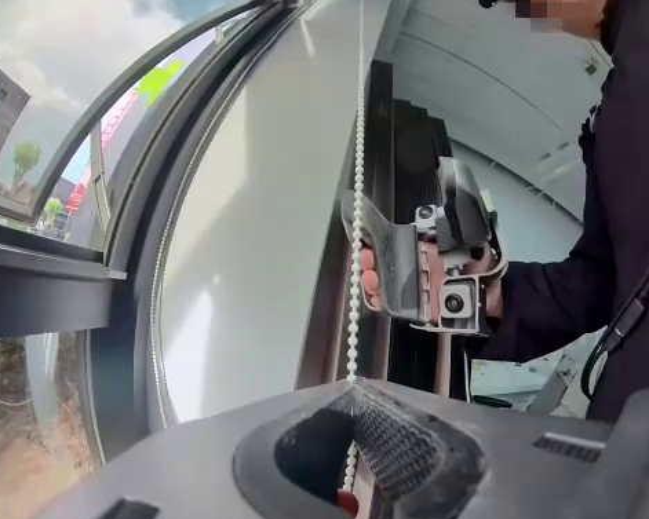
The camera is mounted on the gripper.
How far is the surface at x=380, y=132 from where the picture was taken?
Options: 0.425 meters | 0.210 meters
0.425 meters
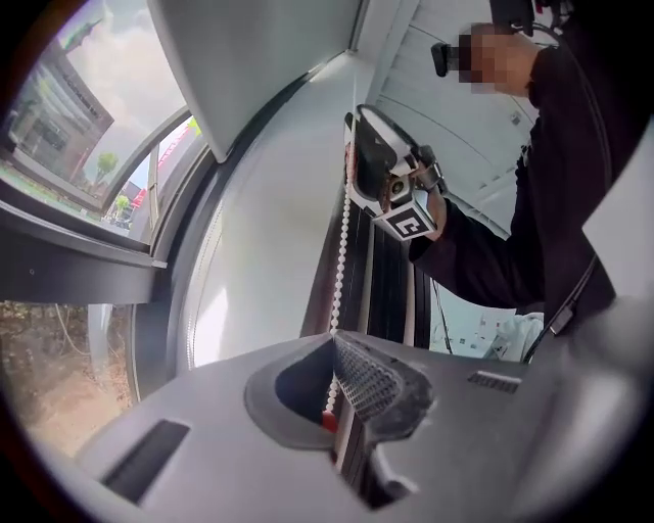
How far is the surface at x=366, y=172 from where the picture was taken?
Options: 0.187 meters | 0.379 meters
0.187 meters
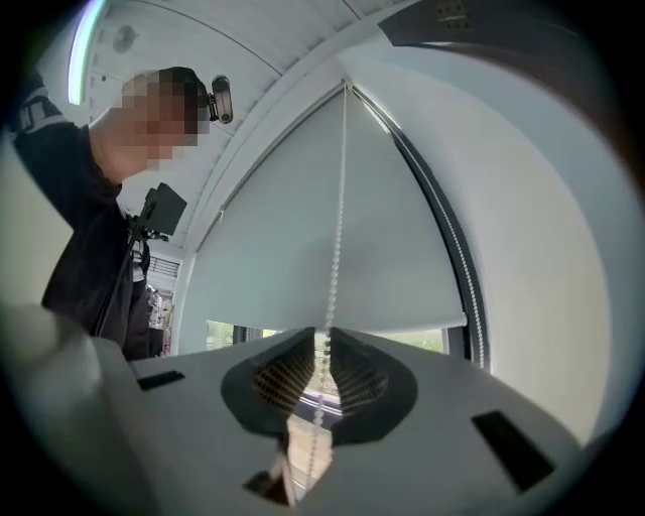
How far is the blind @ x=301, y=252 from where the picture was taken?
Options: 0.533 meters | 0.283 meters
0.533 meters
